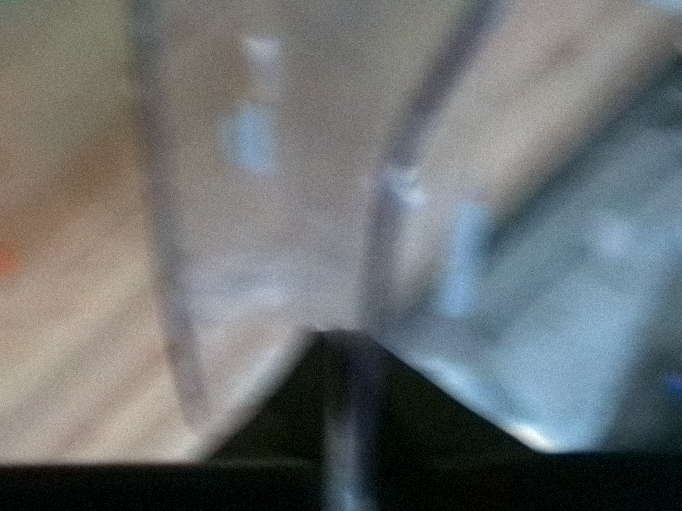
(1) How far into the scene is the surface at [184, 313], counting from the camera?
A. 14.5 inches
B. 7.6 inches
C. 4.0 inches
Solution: A.
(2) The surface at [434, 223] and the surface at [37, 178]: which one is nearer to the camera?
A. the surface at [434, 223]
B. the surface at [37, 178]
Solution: B.
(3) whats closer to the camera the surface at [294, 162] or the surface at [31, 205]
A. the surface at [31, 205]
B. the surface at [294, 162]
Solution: A.
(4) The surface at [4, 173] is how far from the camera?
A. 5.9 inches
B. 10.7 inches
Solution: B.
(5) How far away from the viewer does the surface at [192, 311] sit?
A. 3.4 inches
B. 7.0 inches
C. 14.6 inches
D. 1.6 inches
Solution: C.
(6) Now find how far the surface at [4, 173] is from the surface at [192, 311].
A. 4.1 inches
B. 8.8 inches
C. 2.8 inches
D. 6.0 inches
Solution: D.
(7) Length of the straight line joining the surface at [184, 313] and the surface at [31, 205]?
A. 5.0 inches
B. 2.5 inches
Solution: A.
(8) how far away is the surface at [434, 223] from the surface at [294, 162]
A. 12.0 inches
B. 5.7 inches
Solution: B.
